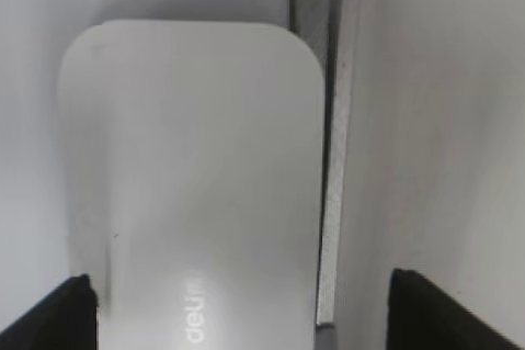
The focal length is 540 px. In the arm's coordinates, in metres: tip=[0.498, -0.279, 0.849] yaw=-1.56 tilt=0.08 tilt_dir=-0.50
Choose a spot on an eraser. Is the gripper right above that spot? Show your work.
Eraser: at (200, 219)
Spot straight below the gripper: (235, 269)
Gap right in the image ≈ -0.009 m
Gap up in the image ≈ 0.014 m
Image right, in the arm's axes = (cos(yaw), sin(yaw)) = (cos(-1.56), sin(-1.56)) = (0.011, -1.000)
Image up, in the arm's axes = (-sin(yaw), cos(yaw)) = (1.000, 0.011)
Move = gap right × image right + gap up × image up = -0.009 × (0.011, -1.000) + 0.014 × (1.000, 0.011) = (0.014, 0.009) m
New position = tip + move = (0.498, -0.279) + (0.014, 0.009) = (0.512, -0.270) m
Distance to move = √(0.014² + 0.009²) = 0.017 m
Lined up (within 0.02 m)? 0.017 < 0.02, so yes
